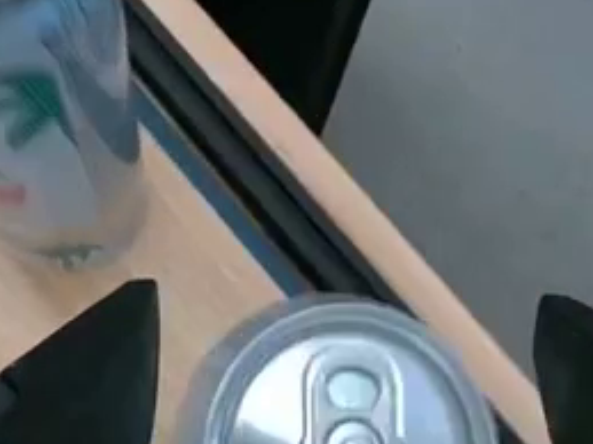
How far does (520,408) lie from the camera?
0.976 ft

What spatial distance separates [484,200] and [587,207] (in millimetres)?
183

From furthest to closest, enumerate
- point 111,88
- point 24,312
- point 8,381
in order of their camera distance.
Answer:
1. point 24,312
2. point 111,88
3. point 8,381

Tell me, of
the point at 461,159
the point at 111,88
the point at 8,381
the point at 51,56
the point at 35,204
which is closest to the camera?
the point at 8,381

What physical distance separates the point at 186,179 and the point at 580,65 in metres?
1.278

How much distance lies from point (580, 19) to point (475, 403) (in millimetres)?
1444

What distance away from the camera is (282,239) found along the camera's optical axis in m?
0.292

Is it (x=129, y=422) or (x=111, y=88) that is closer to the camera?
(x=129, y=422)

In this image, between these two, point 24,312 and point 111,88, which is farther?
point 24,312

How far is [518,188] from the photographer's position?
128.5 centimetres

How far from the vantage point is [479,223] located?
4.116ft

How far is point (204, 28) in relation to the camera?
0.334m

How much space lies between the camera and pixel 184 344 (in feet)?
0.843

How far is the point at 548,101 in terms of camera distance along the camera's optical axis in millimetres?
1353

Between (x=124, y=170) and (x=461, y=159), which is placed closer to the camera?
(x=124, y=170)

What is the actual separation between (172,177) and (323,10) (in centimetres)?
64.3

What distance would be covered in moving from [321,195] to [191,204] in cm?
6.6

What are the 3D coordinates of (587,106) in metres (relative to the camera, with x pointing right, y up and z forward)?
(0.530, 0.212, 1.358)

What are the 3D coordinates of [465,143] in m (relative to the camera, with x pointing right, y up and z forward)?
(0.295, 0.139, 1.305)

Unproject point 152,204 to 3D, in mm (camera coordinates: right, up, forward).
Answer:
(-53, 6, 271)

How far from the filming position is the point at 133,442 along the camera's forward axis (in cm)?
9.0

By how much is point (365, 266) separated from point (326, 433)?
0.554 ft

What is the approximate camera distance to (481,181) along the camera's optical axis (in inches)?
50.52
